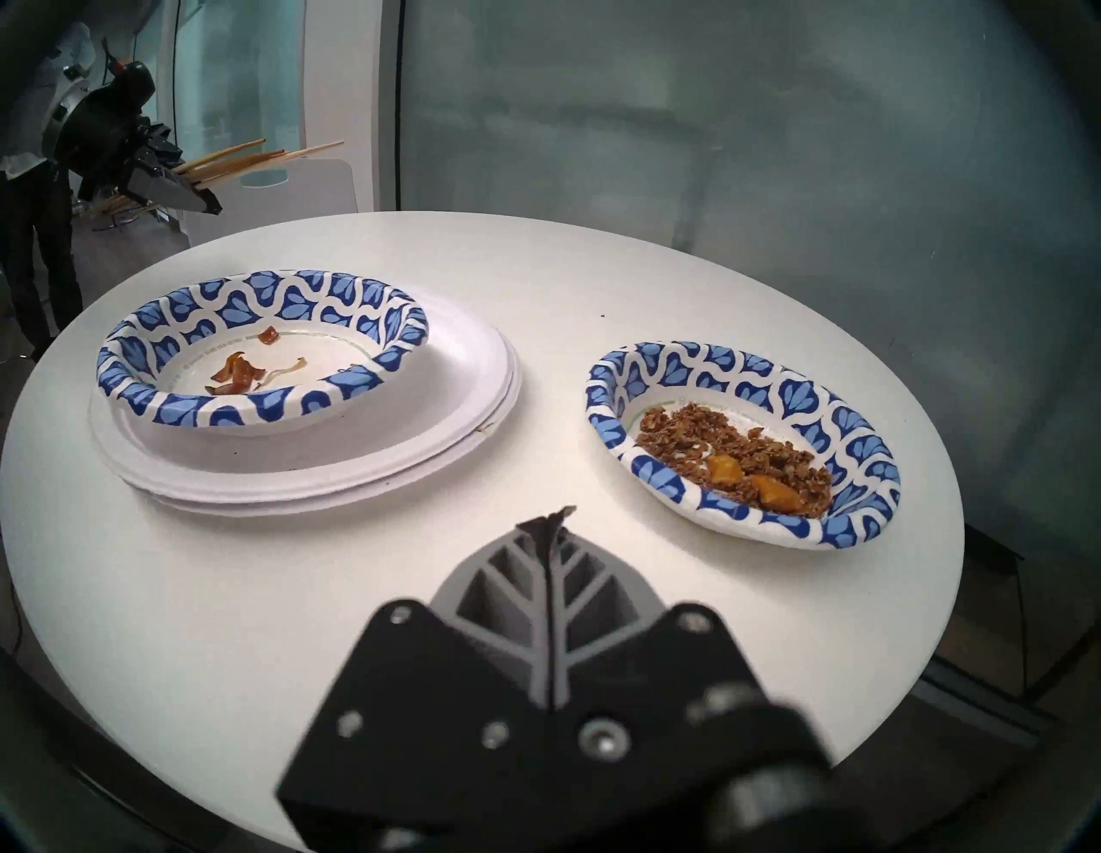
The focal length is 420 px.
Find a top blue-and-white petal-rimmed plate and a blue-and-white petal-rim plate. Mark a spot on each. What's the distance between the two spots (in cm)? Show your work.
Top blue-and-white petal-rimmed plate: pixel (353, 327), depth ≈ 28.8 cm
Blue-and-white petal-rim plate: pixel (640, 377), depth ≈ 28.0 cm
Difference in the image plane ≈ 20.3 cm
Depth difference = 28.8 − 28.0 = 0.8 cm
Total distance = √(difference in the image plane² + depth difference²) = √(20.3² + 0.8²) = 20.3 cm
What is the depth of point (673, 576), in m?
0.19
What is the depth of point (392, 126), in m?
1.12
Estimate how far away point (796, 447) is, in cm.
26.7
